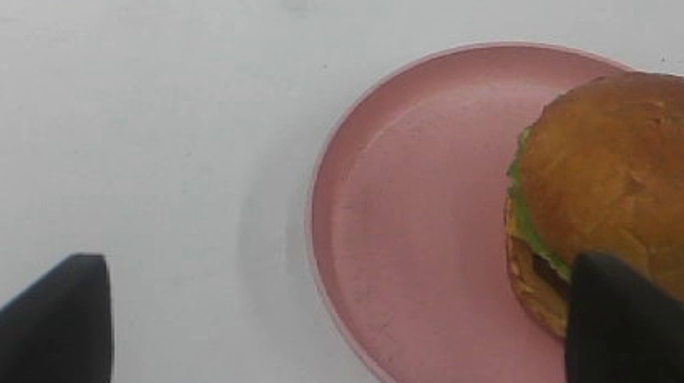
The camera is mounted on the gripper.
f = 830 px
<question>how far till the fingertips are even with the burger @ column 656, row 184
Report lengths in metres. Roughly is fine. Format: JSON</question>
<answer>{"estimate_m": 0.15}</answer>
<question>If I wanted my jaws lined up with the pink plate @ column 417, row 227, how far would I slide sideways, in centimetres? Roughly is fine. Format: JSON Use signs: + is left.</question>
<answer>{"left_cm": -4}</answer>
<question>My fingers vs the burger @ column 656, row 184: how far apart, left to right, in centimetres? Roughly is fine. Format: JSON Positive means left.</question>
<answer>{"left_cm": -11}</answer>
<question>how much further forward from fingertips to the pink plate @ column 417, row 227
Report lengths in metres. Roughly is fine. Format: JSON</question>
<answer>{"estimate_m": 0.25}</answer>
